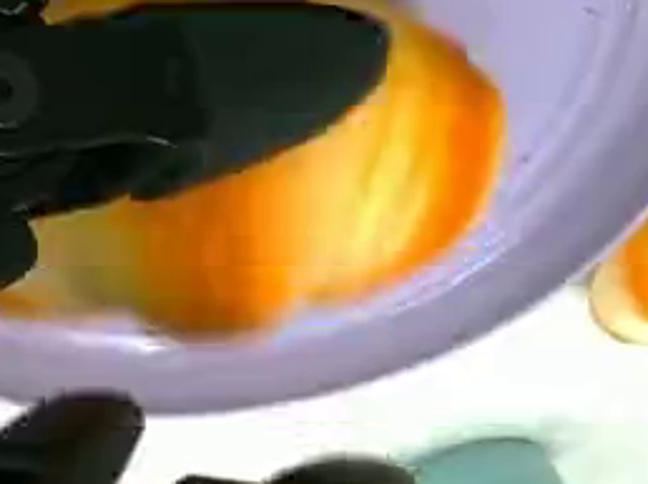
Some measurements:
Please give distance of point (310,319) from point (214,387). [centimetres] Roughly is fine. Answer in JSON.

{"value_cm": 3}

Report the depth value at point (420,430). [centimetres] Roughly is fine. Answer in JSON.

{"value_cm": 38}

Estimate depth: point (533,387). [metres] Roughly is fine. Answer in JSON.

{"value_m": 0.37}

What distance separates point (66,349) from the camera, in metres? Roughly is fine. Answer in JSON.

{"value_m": 0.26}

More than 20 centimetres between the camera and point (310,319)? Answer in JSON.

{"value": true}

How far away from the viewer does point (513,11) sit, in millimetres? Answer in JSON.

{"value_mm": 219}

